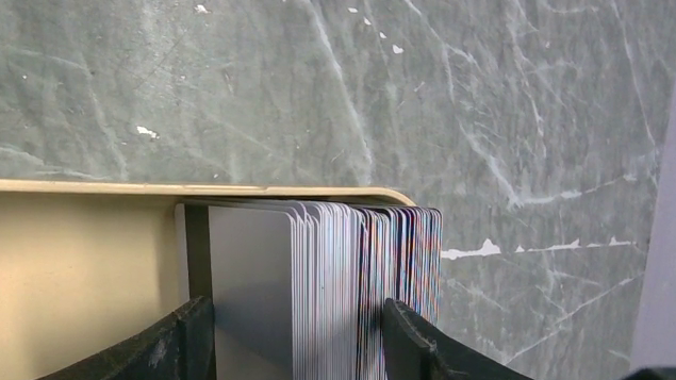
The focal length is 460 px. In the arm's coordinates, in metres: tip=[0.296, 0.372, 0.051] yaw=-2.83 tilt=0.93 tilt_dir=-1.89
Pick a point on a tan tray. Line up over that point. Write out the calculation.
Tan tray: pixel (16, 271)
Going straight down, the gripper lands at: (297, 309)
Error right in the picture ≈ -0.072 m
Error up in the picture ≈ 0.015 m
Picture right, in the arm's axes = (cos(yaw), sin(yaw)) = (cos(-2.83), sin(-2.83)) = (-0.952, -0.307)
Picture up, in the arm's axes = (-sin(yaw), cos(yaw)) = (0.307, -0.952)
Move = error right × picture right + error up × picture up = -0.072 × (-0.952, -0.307) + 0.015 × (0.307, -0.952) = (0.073, 0.008) m
New position = tip + move = (0.296, 0.372) + (0.073, 0.008) = (0.369, 0.380) m
Length of the move = √(0.073² + 0.008²) = 0.073 m
Lined up already (within 0.02 m)? 0.073 ≥ 0.02, so no
